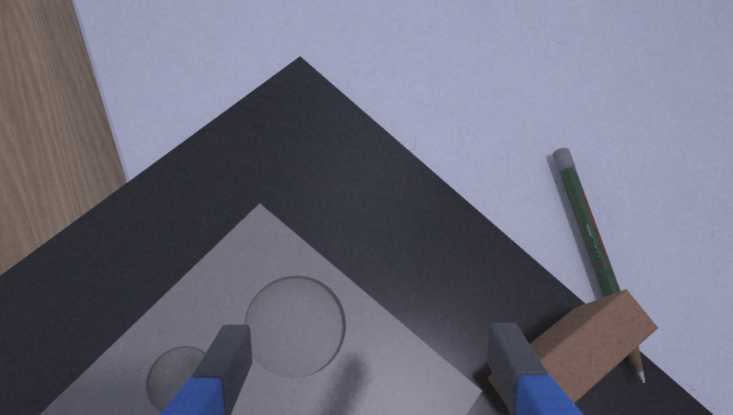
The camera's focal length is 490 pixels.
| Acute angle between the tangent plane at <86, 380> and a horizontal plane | 0 deg |
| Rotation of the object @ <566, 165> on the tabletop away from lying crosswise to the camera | 80 deg |
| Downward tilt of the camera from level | 66 deg |
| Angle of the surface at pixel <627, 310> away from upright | 90 deg |
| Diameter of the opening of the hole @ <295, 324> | 1.8 inches |
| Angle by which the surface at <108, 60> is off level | 0 deg |
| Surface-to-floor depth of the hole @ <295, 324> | 0.2 inches |
